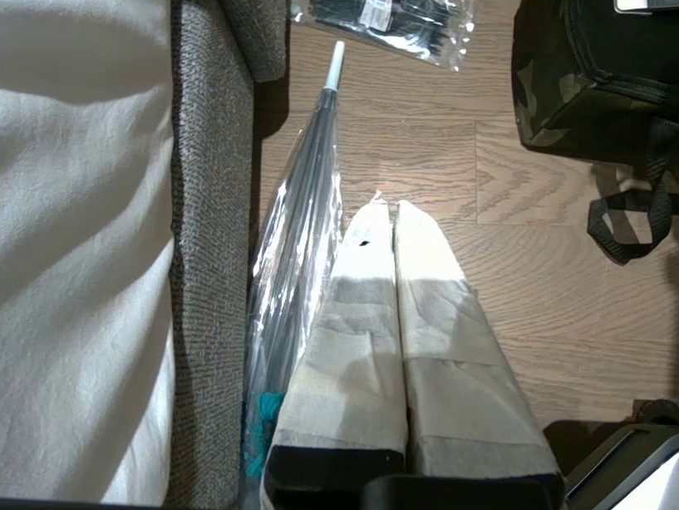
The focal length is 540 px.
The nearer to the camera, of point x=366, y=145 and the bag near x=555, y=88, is the bag near x=555, y=88.
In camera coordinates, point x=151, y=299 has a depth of 12 in.
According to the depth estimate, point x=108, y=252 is 10 in from the camera.
